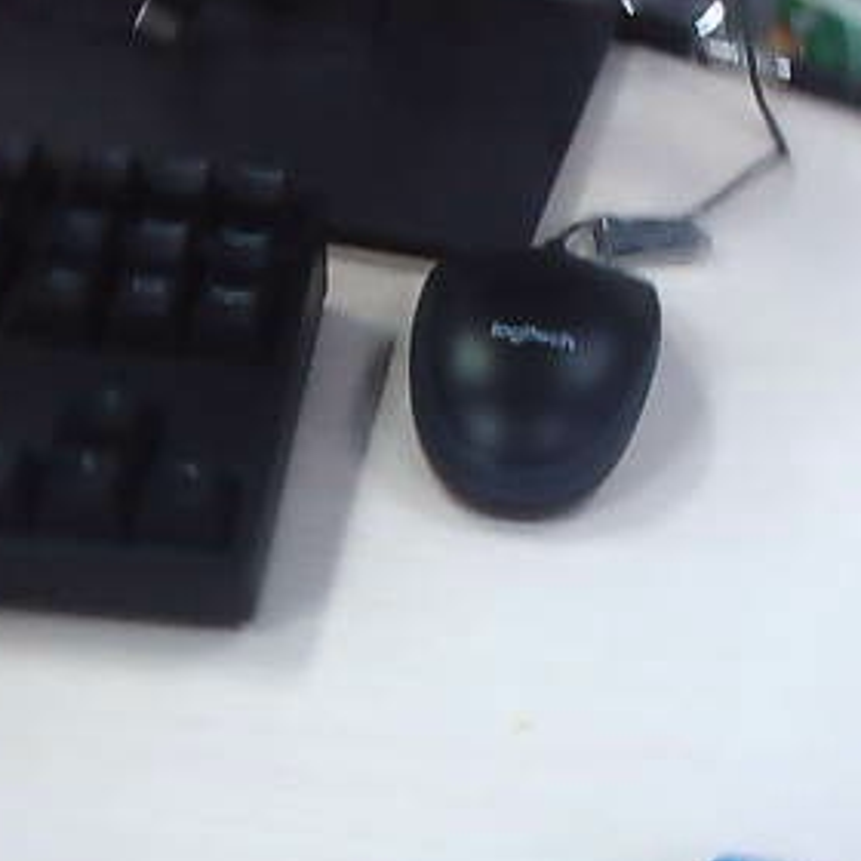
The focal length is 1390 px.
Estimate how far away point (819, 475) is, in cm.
35.5
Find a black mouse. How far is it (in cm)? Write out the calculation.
Position in the image: (536, 379)
Opposite edges: (407, 375), (653, 375)
Apparent span = 653 − 407 = 246 px
Actual span ≈ 6.0 cm
Depth = focal length × actual span / apparent span = 1390 × 6.0 / 246 = 33.9 cm
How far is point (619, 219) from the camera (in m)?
0.44
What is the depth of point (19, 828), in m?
0.25
